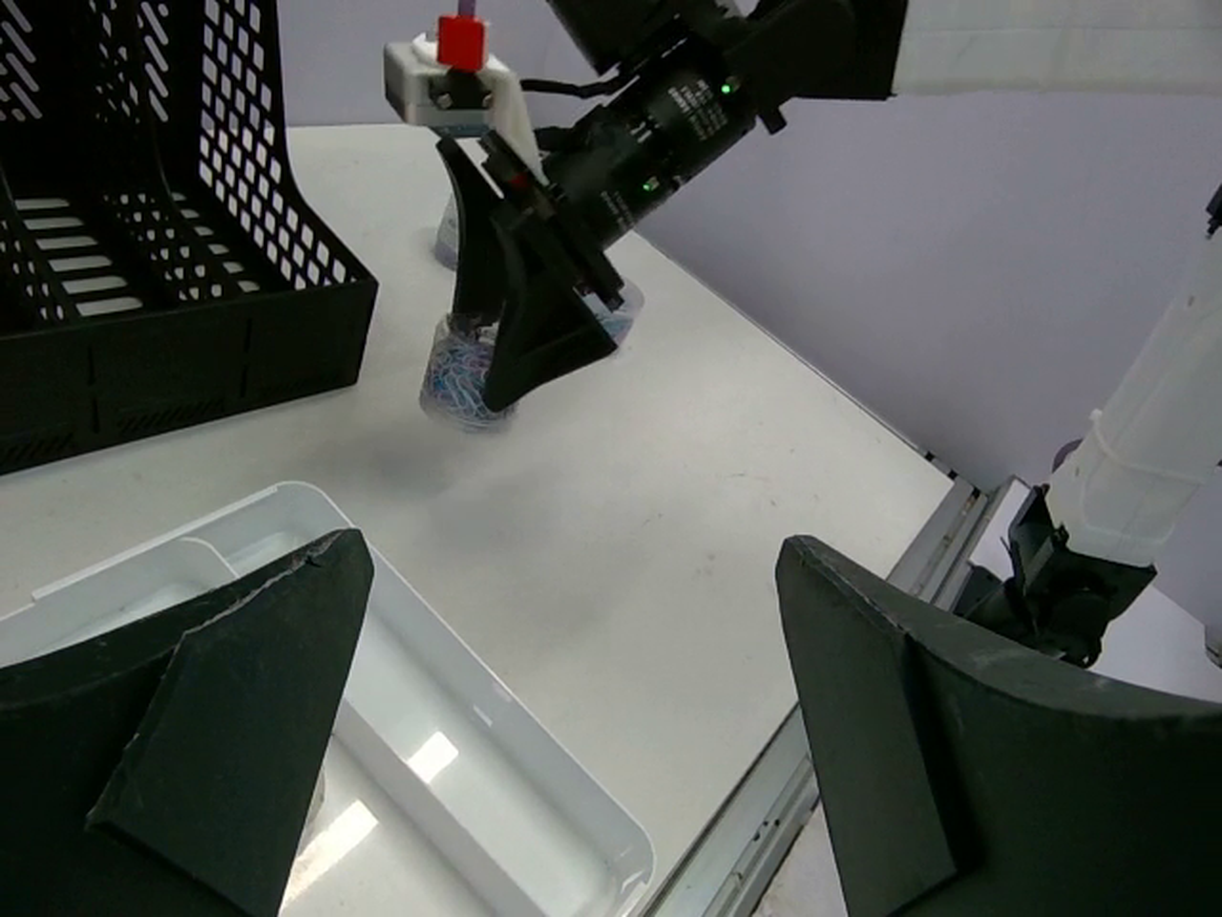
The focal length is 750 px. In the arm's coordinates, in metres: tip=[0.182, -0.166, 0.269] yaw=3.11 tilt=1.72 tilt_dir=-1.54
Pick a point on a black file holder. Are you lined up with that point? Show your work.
Black file holder: at (172, 325)
Where the gripper would land if lowered vertically: below the picture
Offset right in the picture ≈ -0.173 m
Offset up in the picture ≈ 0.240 m
Picture right, in the arm's axes = (cos(yaw), sin(yaw)) = (cos(3.11), sin(3.11)) = (-1.000, 0.032)
Picture up, in the arm's axes = (-sin(yaw), cos(yaw)) = (-0.032, -1.000)
Move = offset right × picture right + offset up × picture up = -0.173 × (-1.000, 0.032) + 0.240 × (-0.032, -1.000) = (0.165, -0.246) m
Target = tip + move = (0.182, -0.166) + (0.165, -0.246) = (0.347, -0.412) m
Distance to move = √(0.165² + (-0.246)²) = 0.296 m
Lined up (within 0.02 m)? 0.296 ≥ 0.02, so no
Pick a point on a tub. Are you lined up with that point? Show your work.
Tub: at (464, 383)
Where the gripper would land if lowered vertically: below the picture
Offset right in the picture ≈ -0.018 m
Offset up in the picture ≈ 0.253 m
Picture right, in the arm's axes = (cos(yaw), sin(yaw)) = (cos(3.11), sin(3.11)) = (-1.000, 0.032)
Picture up, in the arm's axes = (-sin(yaw), cos(yaw)) = (-0.032, -1.000)
Move = offset right × picture right + offset up × picture up = -0.018 × (-1.000, 0.032) + 0.253 × (-0.032, -1.000) = (0.010, -0.254) m
Target = tip + move = (0.182, -0.166) + (0.010, -0.254) = (0.192, -0.420) m
Distance to move = √(0.010² + (-0.254)²) = 0.254 m
Lined up (within 0.02 m)? 0.254 ≥ 0.02, so no
